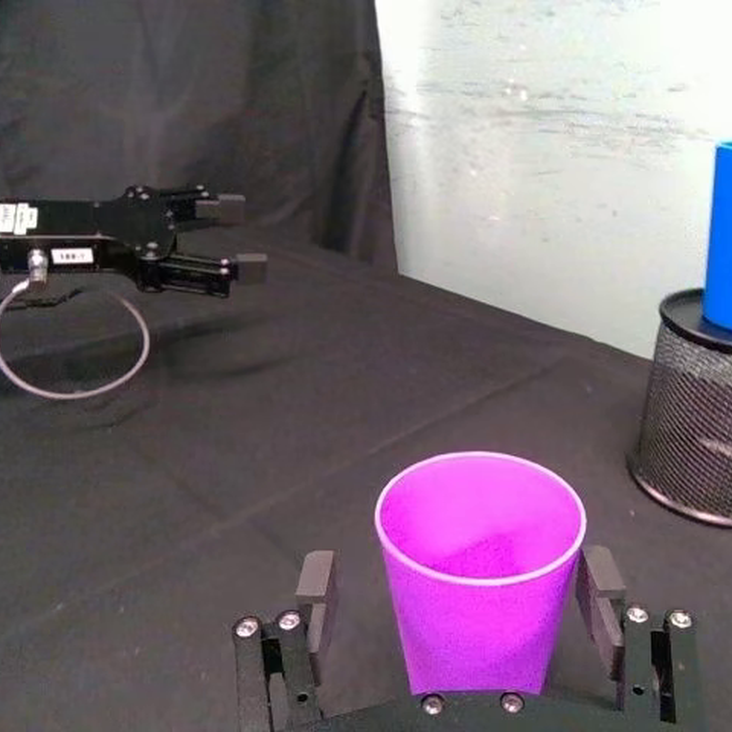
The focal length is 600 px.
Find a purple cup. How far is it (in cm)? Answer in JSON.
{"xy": [482, 529], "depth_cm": 22.2}
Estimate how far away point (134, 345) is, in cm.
49.2
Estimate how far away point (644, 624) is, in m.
0.14
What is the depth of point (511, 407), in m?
0.41
